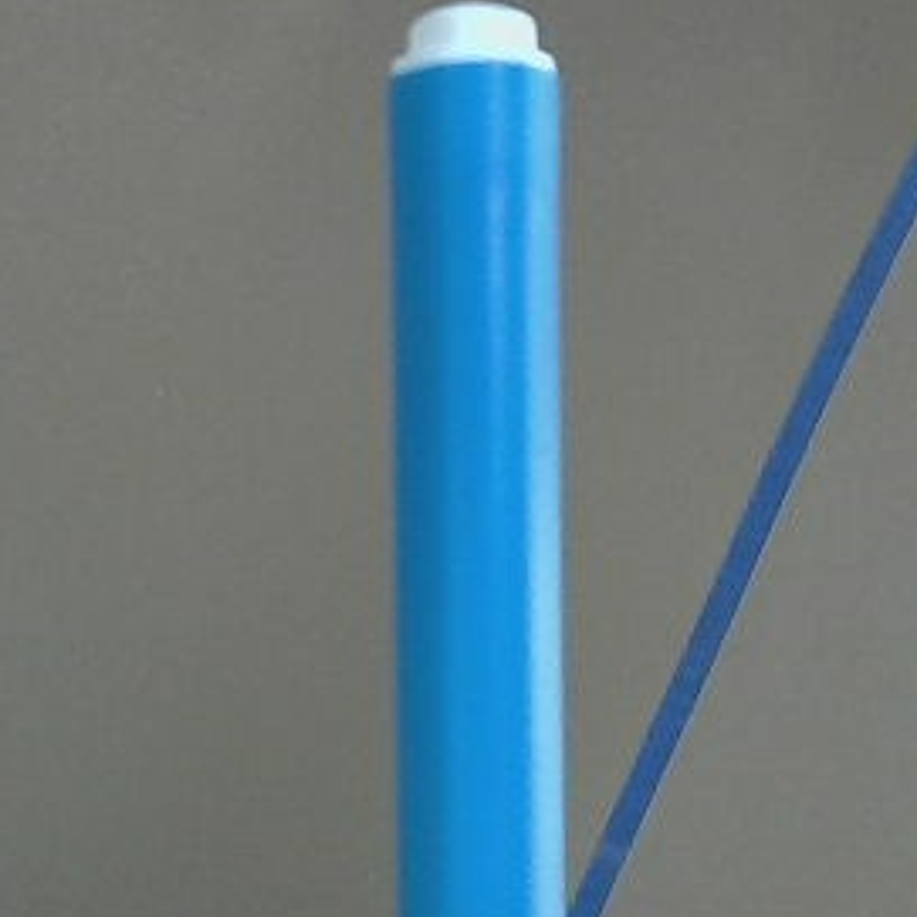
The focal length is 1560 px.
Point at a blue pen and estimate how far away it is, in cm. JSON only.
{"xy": [472, 103], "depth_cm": 12.7}
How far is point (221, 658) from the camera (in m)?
0.373
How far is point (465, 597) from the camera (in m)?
0.128
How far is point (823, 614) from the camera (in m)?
0.425
